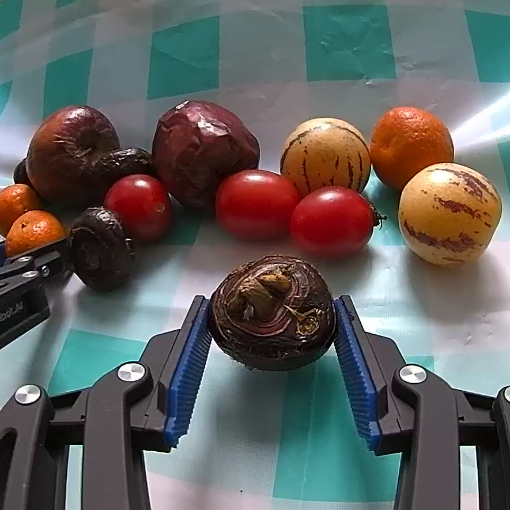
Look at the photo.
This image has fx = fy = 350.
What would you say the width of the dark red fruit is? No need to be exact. Probably around 5 centimetres.
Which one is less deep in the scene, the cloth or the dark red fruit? the cloth
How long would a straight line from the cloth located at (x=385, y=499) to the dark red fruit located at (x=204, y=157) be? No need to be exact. Just about 16 centimetres.
